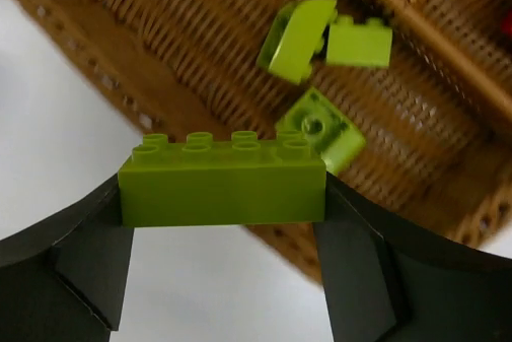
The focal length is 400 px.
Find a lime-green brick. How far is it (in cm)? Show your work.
Pixel: (247, 180)
Opposite edges: (119, 180), (324, 175)
Size in pixels = √((324 − 119)² + (180 − 175)²) = 205 px
Physical size ≈ 6.3 cm
Depth = focal length × physical size / size in pixels = 400 × 6.3 / 205 = 12.3 cm
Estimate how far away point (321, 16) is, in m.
0.206
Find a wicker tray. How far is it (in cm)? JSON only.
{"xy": [164, 39], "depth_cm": 25.4}
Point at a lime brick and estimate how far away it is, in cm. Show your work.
Pixel: (338, 140)
Opposite edges: (293, 106), (353, 158)
Size in pixels = √((353 − 293)² + (158 − 106)²) = 79 px
Physical size ≈ 4.5 cm
Depth = focal length × physical size / size in pixels = 400 × 4.5 / 79 = 22.8 cm
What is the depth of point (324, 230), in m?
0.124
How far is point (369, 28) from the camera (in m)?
0.203
